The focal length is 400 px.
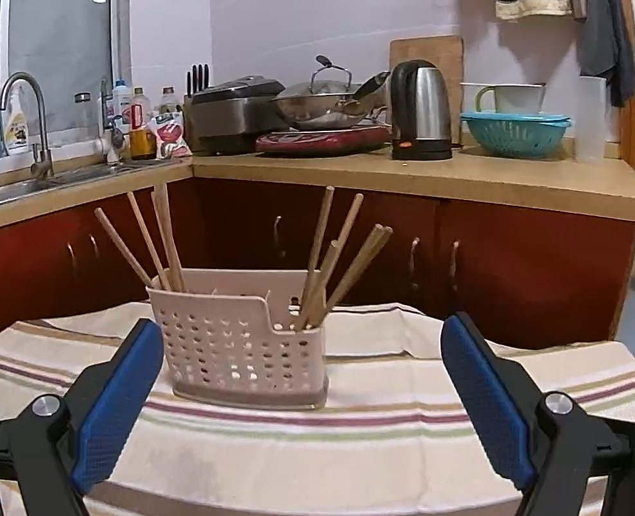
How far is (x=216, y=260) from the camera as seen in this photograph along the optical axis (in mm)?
1181

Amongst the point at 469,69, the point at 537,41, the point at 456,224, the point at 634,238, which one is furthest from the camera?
the point at 469,69

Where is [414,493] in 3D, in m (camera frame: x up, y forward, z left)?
(-0.212, 0.302, -0.087)

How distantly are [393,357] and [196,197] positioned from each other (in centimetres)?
83.8

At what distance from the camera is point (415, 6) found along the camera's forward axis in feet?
3.569

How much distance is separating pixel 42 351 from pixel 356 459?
0.496 meters

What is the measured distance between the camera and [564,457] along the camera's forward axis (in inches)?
2.43

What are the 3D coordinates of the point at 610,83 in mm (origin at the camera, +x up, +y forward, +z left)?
(437, 764, -797)

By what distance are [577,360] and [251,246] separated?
0.836 m

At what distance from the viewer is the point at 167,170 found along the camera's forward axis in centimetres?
102.7

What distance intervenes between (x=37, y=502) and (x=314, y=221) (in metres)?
0.856

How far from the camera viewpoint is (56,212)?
0.783 m

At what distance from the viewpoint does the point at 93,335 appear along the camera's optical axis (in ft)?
1.874

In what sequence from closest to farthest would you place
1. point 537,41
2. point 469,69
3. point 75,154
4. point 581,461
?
point 581,461 → point 537,41 → point 469,69 → point 75,154

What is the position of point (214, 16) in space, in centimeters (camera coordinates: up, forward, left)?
(116.2, 161.2, 49.3)

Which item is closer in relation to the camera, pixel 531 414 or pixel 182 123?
pixel 531 414

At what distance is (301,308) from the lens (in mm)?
403

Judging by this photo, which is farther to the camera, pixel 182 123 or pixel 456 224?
pixel 182 123

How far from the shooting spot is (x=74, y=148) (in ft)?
4.130

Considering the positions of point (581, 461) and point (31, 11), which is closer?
point (581, 461)

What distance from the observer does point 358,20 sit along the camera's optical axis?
1.223m

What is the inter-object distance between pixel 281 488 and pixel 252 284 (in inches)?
8.71

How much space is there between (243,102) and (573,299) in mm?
1039
